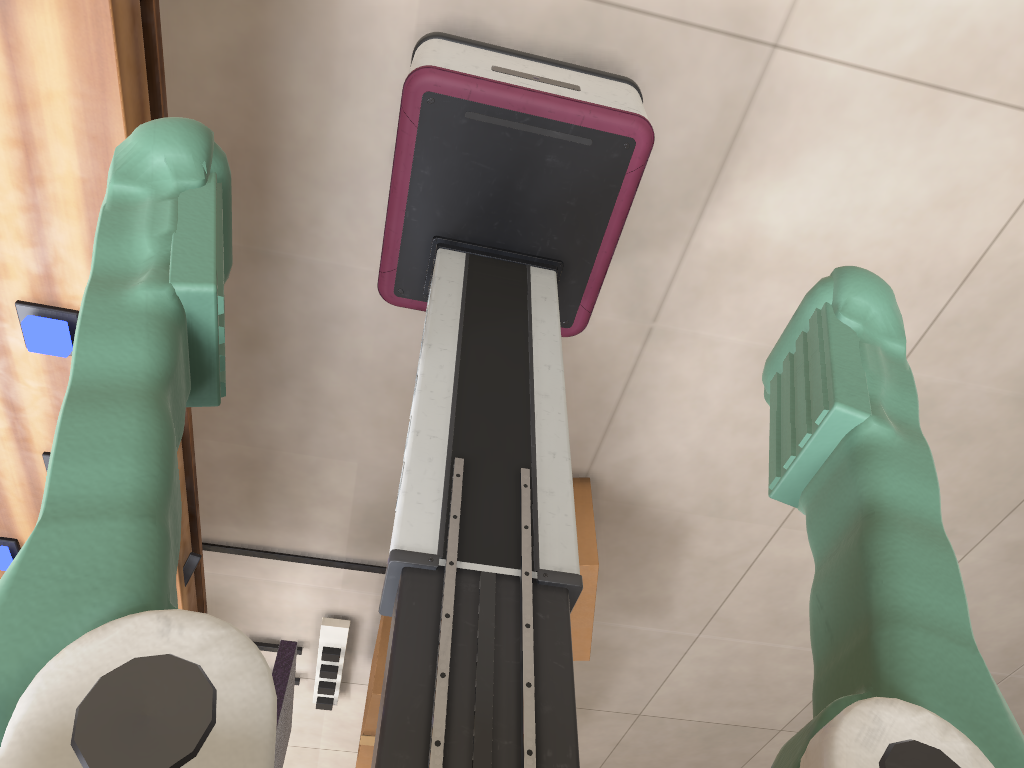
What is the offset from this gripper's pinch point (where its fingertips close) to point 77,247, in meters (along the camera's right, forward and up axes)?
(-0.376, 0.499, 0.096)

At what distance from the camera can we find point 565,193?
3.823 ft

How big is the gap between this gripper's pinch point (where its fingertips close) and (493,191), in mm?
1068

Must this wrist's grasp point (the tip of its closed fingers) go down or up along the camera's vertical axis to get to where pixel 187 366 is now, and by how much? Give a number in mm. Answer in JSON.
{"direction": "down", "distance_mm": 19}

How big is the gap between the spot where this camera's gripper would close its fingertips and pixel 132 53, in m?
0.557

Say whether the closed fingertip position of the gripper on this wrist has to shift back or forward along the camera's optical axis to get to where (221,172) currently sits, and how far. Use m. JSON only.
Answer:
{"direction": "back", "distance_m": 0.021}

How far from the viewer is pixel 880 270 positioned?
1540 mm

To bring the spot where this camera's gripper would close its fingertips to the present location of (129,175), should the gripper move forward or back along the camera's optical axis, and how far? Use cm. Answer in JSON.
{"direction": "back", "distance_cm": 2.9}

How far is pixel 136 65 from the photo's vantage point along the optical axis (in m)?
0.564

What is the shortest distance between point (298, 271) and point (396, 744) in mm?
1128

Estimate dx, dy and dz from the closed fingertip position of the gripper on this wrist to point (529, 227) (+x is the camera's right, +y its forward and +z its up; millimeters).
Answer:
(26, 1071, 235)

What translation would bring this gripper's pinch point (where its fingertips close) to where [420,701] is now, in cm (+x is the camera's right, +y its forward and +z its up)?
(-8.3, 51.6, -30.2)

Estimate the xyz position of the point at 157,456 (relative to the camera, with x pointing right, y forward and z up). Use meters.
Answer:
(-0.036, 0.074, -0.007)

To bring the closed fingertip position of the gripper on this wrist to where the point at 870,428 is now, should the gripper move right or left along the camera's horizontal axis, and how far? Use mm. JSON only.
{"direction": "right", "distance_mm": 49}

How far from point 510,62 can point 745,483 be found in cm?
129.6

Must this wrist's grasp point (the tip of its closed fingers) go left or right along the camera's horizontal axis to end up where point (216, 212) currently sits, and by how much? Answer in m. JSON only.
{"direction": "left", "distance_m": 0.044}

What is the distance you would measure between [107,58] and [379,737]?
1.874ft

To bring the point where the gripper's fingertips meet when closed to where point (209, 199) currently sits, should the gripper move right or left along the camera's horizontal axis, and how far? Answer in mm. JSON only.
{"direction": "left", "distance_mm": 46}

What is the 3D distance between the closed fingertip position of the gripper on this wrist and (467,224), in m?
1.097

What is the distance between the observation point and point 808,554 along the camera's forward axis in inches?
86.17
